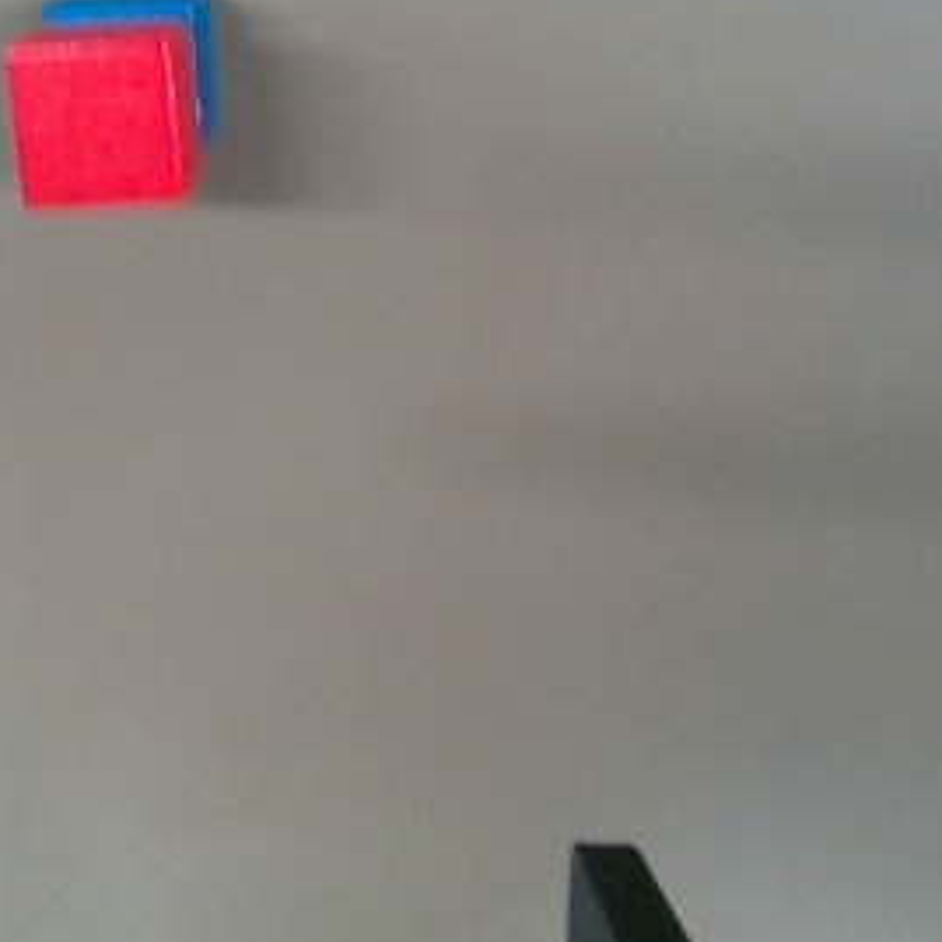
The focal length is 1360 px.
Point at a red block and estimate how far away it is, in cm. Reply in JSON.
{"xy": [103, 120], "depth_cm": 38.6}
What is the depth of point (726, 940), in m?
0.61
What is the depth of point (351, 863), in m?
0.61
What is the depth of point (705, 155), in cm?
48.6
